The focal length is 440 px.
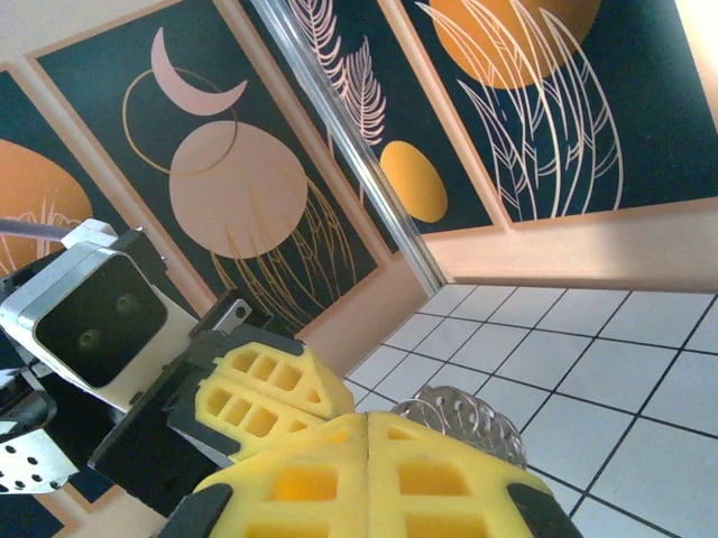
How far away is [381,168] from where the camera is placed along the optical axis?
35.93 inches

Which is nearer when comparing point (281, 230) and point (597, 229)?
point (597, 229)

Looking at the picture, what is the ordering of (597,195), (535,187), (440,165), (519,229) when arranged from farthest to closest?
(440,165) → (519,229) → (535,187) → (597,195)

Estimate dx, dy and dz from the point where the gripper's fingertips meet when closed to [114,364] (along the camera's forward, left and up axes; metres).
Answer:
(0.078, 0.097, -0.001)

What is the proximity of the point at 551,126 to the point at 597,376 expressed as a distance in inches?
12.59

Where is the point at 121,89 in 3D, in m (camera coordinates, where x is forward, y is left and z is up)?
(0.724, 0.391, 0.305)

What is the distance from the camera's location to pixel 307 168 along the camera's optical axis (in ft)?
2.882

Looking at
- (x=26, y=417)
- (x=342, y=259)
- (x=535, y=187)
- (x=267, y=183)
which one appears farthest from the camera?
(x=342, y=259)

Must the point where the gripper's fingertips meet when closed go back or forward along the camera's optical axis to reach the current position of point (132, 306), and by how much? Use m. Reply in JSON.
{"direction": "forward", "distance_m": 0.080}

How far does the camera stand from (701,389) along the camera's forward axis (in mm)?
425

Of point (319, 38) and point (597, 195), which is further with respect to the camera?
point (319, 38)

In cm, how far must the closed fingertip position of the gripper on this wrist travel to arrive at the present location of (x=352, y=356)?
84.2

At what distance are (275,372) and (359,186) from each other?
31.04 inches

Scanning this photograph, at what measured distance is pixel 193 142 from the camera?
2.554ft

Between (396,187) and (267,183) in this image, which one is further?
(396,187)

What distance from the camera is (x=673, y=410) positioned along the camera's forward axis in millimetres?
422

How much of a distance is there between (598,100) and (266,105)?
572 mm

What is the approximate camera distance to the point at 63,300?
14.9 centimetres

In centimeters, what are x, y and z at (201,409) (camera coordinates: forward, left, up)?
(16.9, 6.0, -5.2)

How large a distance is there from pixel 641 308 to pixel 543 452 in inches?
9.46

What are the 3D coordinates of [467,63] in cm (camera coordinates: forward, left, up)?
(61.2, -15.1, 29.2)

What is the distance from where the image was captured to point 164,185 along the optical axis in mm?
757

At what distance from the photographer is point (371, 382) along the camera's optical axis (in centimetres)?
77.5

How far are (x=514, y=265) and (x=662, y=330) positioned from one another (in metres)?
0.301

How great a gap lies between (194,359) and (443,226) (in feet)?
2.436

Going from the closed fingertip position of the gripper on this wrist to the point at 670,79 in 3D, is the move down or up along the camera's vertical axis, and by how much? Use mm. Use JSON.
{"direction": "up", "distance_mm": 233}

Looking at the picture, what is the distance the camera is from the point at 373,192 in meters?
0.932
